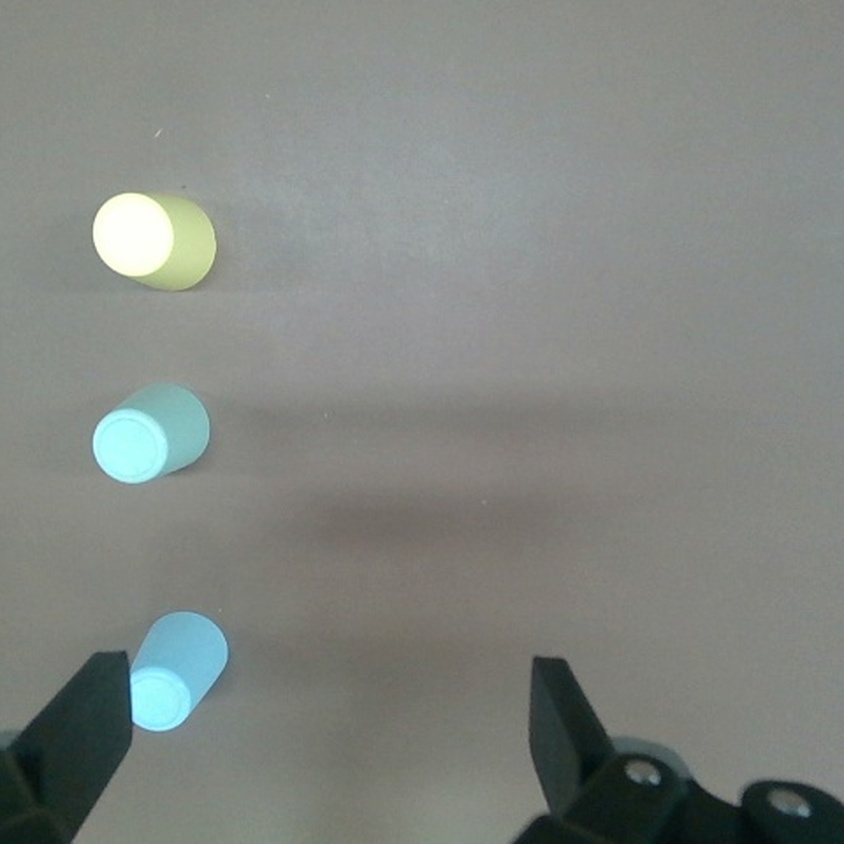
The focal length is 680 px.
When the blue cup at (176,667) is dragged toward the photo's centre, which side of it leads, left or right?
A: right
B: left
A: right

Suppose the gripper grabbed at its current spot and missed the blue cup at (176,667); from the camera's view, was the miss to the right or left of the blue cup at (176,667)?
A: right
B: left
A: right

Would pulling the yellow cup at (159,240) to the left bring it closer to the centre of the photo?
A: yes
B: no
B: no

Pulling a blind down over this picture from the top, which disappears first: the green cup at (152,436) or the yellow cup at (159,240)?
A: the green cup
B: the yellow cup
B: the yellow cup

